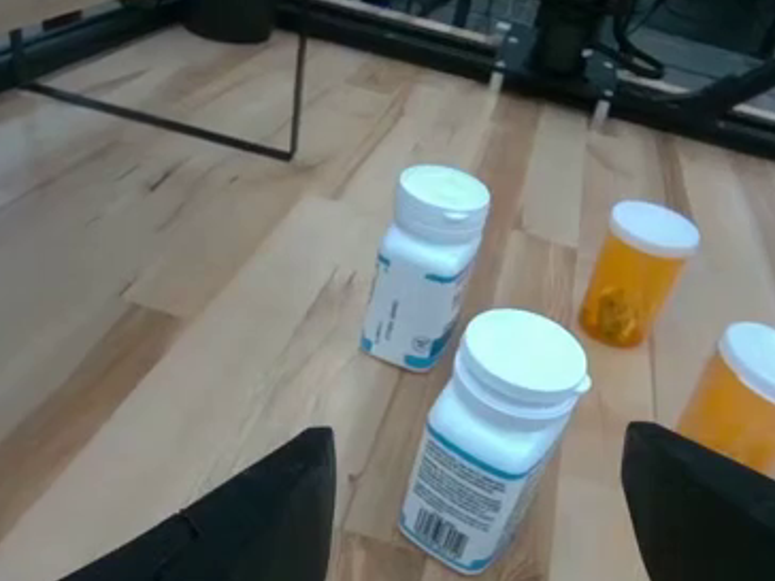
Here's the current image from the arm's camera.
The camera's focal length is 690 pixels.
### need width of the white bottle located at (516, 390)
Give it in mm.
About 39 millimetres.

### How long do you think the white bottle located at (516, 390) is? Give it in mm.
About 90 millimetres.

### Which of the two, the white bottle located at (516, 390) or the white cap located at (771, 360), is further from the camera?
The white cap.

